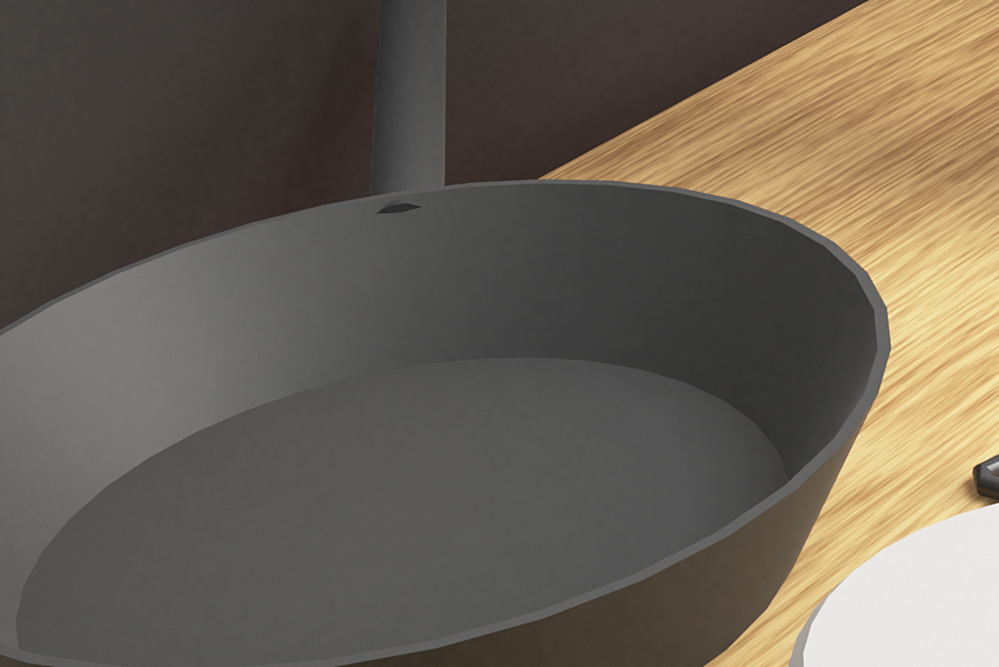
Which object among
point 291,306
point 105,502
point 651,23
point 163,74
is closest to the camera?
point 105,502

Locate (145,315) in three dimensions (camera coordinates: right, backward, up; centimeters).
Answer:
(-9.5, -63.0, 0.5)

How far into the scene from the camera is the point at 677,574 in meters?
0.450

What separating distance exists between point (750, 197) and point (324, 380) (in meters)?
0.159

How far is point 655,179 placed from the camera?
750 millimetres

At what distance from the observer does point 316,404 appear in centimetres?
63.2

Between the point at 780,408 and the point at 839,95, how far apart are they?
0.810ft

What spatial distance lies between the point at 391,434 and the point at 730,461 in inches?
3.72

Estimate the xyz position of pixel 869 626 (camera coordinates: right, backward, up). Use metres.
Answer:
(0.041, -0.259, -0.032)

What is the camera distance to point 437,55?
0.722 metres

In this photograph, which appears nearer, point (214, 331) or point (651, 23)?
point (214, 331)

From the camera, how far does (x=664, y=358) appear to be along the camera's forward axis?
24.11 inches

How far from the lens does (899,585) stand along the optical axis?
26.5 centimetres

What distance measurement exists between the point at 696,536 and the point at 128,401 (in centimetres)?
17.0

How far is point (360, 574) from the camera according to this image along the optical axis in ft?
1.787

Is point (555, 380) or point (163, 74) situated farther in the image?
point (163, 74)

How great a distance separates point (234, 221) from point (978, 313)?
0.278m

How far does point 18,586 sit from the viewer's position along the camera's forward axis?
565 mm

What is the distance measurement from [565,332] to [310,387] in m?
0.072

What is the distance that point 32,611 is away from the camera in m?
0.555

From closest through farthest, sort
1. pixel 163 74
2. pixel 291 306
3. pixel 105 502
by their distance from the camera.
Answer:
pixel 105 502, pixel 291 306, pixel 163 74

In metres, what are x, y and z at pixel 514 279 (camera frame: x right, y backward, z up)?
(0.004, -0.639, 0.015)
